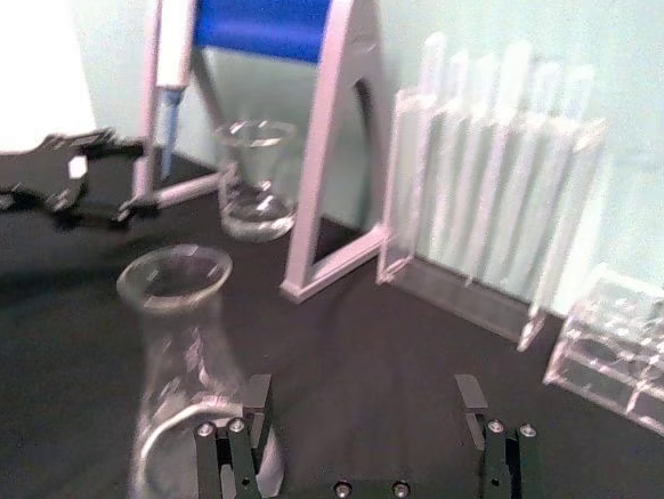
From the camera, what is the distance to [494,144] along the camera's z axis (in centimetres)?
39.2

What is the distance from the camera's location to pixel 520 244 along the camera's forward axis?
1.361 ft

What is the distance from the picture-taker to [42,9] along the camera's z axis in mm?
863

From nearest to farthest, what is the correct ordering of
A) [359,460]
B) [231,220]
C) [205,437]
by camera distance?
[205,437], [359,460], [231,220]

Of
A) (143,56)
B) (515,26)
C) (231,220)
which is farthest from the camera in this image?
(143,56)

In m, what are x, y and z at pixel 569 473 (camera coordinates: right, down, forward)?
(0.148, 0.139, 0.275)

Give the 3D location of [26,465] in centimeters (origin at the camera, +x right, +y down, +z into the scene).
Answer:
(-18.3, 12.9, 27.2)

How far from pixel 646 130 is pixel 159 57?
481mm

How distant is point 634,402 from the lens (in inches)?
12.51

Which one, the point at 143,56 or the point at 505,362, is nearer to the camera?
the point at 505,362

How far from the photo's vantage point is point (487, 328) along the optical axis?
39.2 cm

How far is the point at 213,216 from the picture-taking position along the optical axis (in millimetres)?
576

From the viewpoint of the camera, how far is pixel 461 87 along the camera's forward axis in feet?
1.146

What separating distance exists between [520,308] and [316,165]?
23.0 centimetres

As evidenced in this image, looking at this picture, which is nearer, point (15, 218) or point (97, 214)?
point (97, 214)

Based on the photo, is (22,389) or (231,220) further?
(231,220)

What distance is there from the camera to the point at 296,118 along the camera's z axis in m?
0.568

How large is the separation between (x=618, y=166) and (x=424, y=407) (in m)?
0.237

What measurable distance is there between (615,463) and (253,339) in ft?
0.883

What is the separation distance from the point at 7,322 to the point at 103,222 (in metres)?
0.139

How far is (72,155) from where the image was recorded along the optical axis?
35.9 cm

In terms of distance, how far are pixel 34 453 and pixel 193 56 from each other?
0.438m

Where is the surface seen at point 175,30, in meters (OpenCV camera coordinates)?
(-0.161, -0.225, 0.460)
